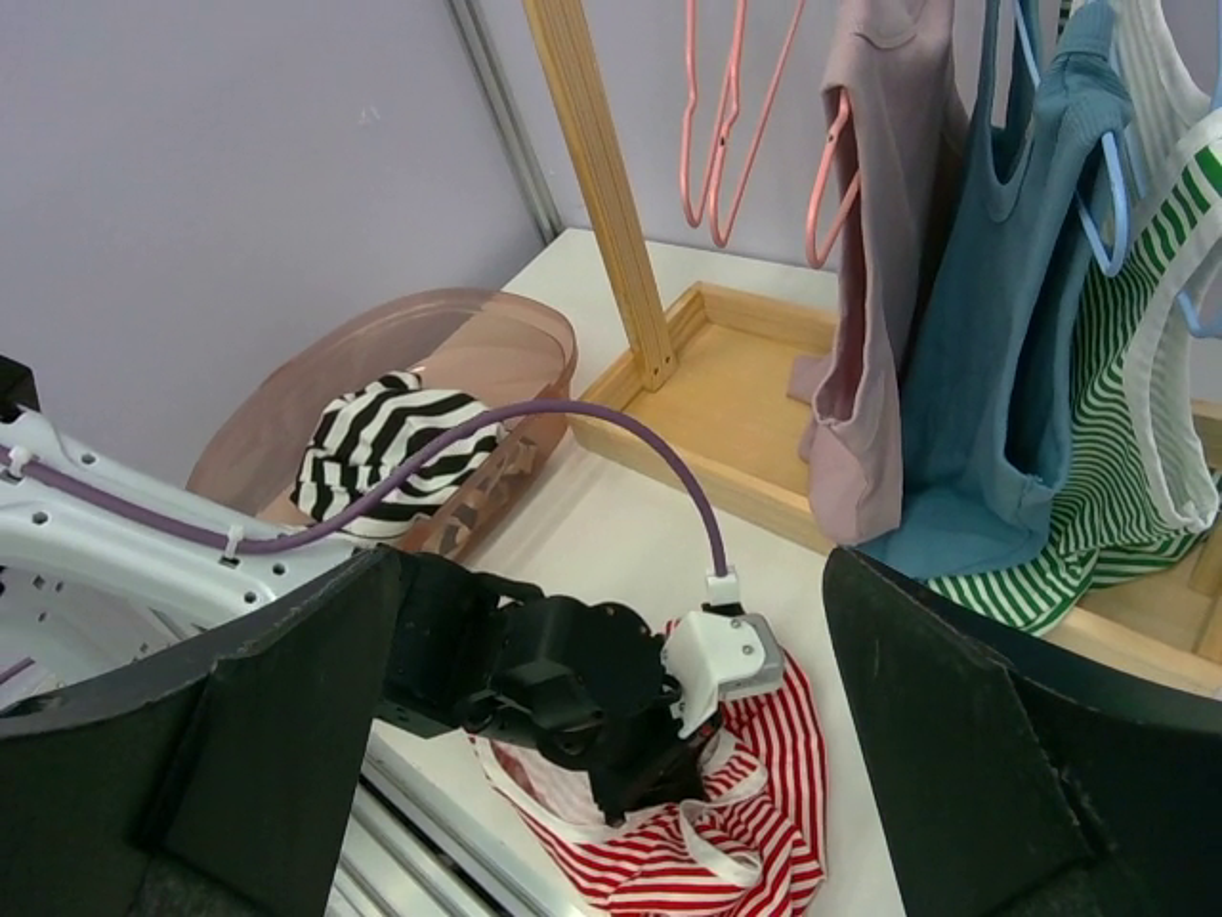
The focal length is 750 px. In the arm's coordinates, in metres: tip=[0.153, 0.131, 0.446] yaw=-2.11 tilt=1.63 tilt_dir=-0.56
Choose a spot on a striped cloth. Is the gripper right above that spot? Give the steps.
Striped cloth: pixel (739, 851)
Going straight down, the gripper lands: below the picture
Offset right in the picture ≈ -0.036 m
Offset up in the picture ≈ 0.064 m
Picture right, in the arm's axes = (cos(yaw), sin(yaw)) = (cos(-2.11), sin(-2.11)) = (-0.513, -0.858)
Picture up, in the arm's axes = (-sin(yaw), cos(yaw)) = (0.858, -0.513)
Move = offset right · picture right + offset up · picture up = -0.036 · (-0.513, -0.858) + 0.064 · (0.858, -0.513) = (0.073, -0.002) m
New position = tip + move = (0.153, 0.131) + (0.073, -0.002) = (0.226, 0.129) m
Length of the move = √(0.073² + (-0.002)²) = 0.073 m
Lined up (within 0.02 m)? 0.073 ≥ 0.02, so no
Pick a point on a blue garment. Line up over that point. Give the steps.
Blue garment: pixel (1012, 383)
Going straight down, the gripper lands: below the picture
Offset right in the picture ≈ 0.161 m
Offset up in the picture ≈ 0.205 m
Picture right, in the arm's axes = (cos(yaw), sin(yaw)) = (cos(-2.11), sin(-2.11)) = (-0.513, -0.858)
Picture up, in the arm's axes = (-sin(yaw), cos(yaw)) = (0.858, -0.513)
Move = offset right · picture right + offset up · picture up = 0.161 · (-0.513, -0.858) + 0.205 · (0.858, -0.513) = (0.093, -0.243) m
New position = tip + move = (0.153, 0.131) + (0.093, -0.243) = (0.246, -0.112) m
Length of the move = √(0.093² + (-0.243)²) = 0.260 m
Lined up before moving (within 0.02 m)? 0.260 ≥ 0.02, so no
